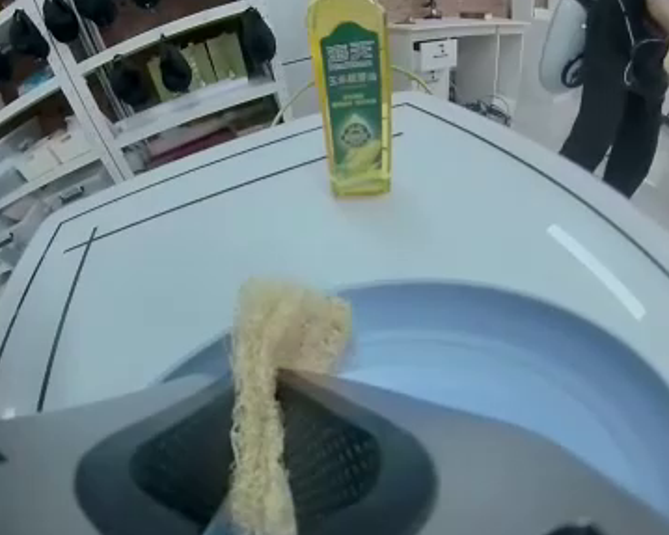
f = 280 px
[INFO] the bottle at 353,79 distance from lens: 153 mm
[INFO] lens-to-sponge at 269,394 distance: 98 mm
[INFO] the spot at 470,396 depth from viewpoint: 117 mm
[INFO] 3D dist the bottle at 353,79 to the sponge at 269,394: 175 mm
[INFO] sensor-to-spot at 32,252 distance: 217 mm
